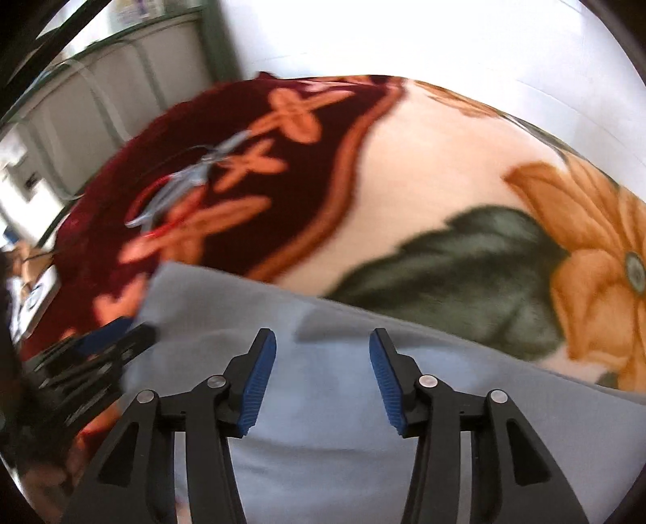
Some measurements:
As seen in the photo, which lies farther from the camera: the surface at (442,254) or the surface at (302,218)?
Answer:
The surface at (302,218), by depth.
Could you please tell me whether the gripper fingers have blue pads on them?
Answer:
Yes, there are blue pads on the gripper fingers.
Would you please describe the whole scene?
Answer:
A blanket with large orange flowers, green leaves and dark red areas is spread out, with a plain grey cloth in front of it. Black gripper fingers reach in from the bottom of the view. A cord or cable with grey and red parts lies on the dark red area, and a pale tiled surface is visible in the background.
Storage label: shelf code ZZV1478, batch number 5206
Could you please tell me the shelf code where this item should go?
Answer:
The item should go to shelf code ZZV1478.
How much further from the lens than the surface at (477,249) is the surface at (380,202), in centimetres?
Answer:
Roughly 3.9 cm farther from the camera.
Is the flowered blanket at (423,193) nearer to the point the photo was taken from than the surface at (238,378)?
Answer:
No.
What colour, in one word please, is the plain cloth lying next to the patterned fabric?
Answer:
Grey
